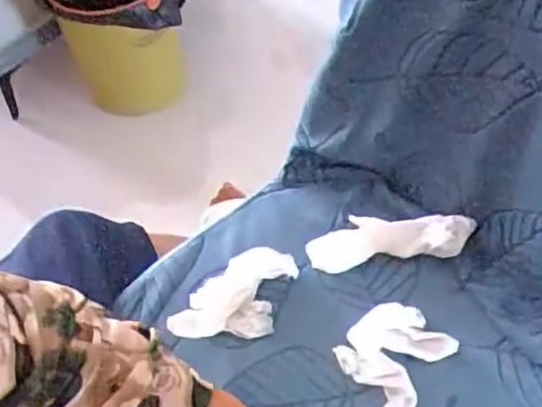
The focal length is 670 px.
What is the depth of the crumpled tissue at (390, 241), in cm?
67.7
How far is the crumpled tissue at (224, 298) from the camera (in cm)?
64.5
